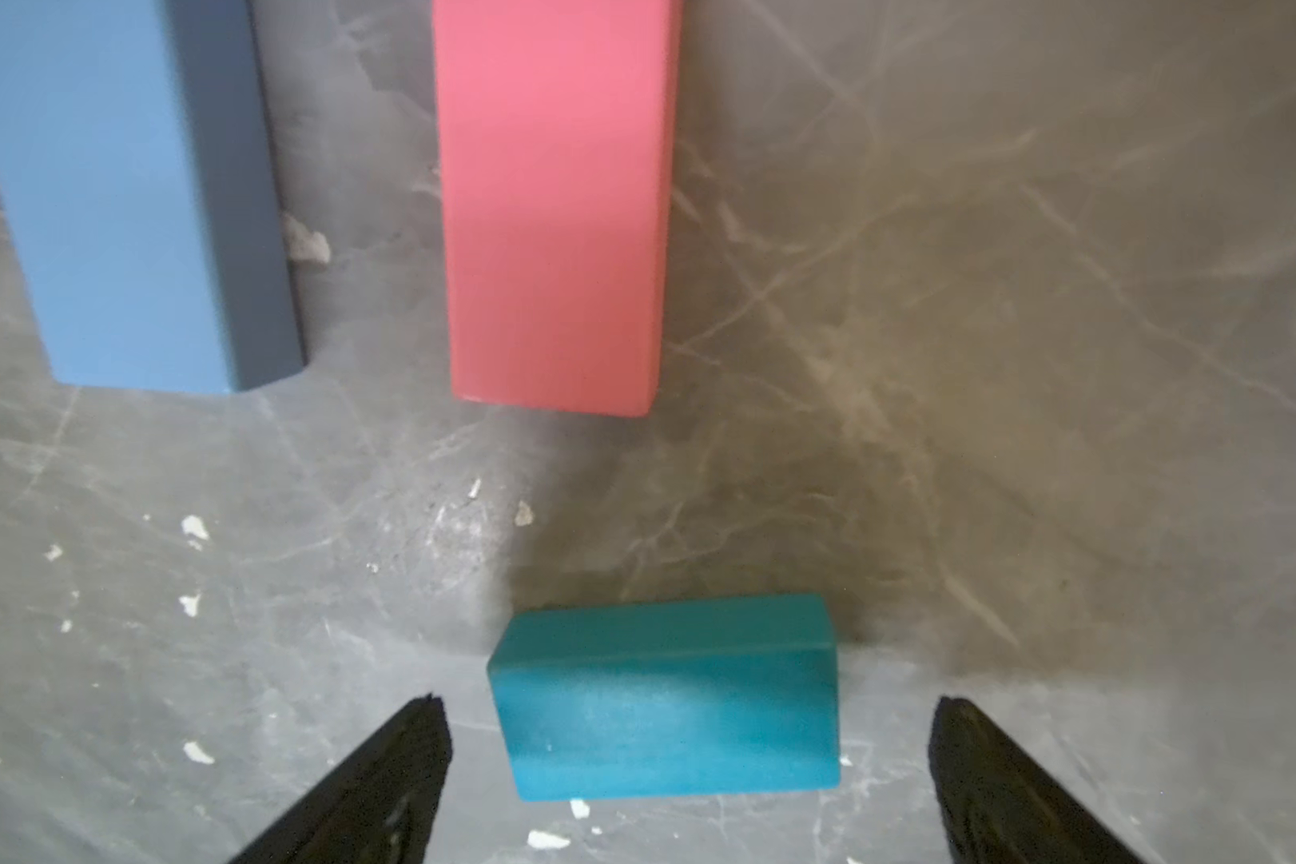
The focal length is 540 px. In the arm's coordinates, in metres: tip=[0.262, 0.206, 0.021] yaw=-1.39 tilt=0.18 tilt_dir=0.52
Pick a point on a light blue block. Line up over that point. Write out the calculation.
Light blue block: pixel (647, 699)
Where the gripper would land: (680, 729)
Error right in the picture ≈ -0.006 m
Error up in the picture ≈ 0.007 m
Picture right, in the arm's axes = (cos(yaw), sin(yaw)) = (cos(-1.39), sin(-1.39)) = (0.180, -0.984)
Picture up, in the arm's axes = (-sin(yaw), cos(yaw)) = (0.984, 0.180)
Move = error right × picture right + error up × picture up = -0.006 × (0.180, -0.984) + 0.007 × (0.984, 0.180) = (0.006, 0.007) m
New position = tip + move = (0.262, 0.206) + (0.006, 0.007) = (0.268, 0.213) m
Length of the move = √(0.006² + 0.007²) = 0.009 m
Lined up before moving (within 0.02 m)? 0.009 < 0.02, so yes
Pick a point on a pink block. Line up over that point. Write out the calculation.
Pink block: pixel (551, 13)
Where the gripper would land: (680, 729)
Error right in the picture ≈ -0.017 m
Error up in the picture ≈ 0.101 m
Picture right, in the arm's axes = (cos(yaw), sin(yaw)) = (cos(-1.39), sin(-1.39)) = (0.180, -0.984)
Picture up, in the arm's axes = (-sin(yaw), cos(yaw)) = (0.984, 0.180)
Move = error right × picture right + error up × picture up = -0.017 × (0.180, -0.984) + 0.101 × (0.984, 0.180) = (0.096, 0.035) m
New position = tip + move = (0.262, 0.206) + (0.096, 0.035) = (0.358, 0.241) m
Length of the move = √(0.096² + 0.035²) = 0.102 m
Lined up before moving (within 0.02 m)? 0.102 ≥ 0.02, so no
